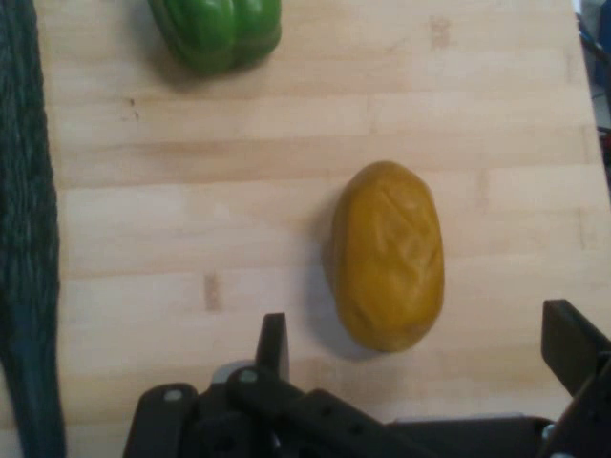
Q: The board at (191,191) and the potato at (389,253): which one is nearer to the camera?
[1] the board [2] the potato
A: [2] the potato
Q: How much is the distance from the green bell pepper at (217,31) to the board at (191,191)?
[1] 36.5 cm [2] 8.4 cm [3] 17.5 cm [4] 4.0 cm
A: [2] 8.4 cm
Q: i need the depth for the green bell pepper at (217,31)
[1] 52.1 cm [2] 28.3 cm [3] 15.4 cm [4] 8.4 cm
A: [2] 28.3 cm
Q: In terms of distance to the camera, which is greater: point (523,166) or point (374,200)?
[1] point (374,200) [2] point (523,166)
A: [2] point (523,166)
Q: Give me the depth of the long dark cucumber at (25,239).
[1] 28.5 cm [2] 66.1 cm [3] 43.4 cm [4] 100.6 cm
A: [1] 28.5 cm
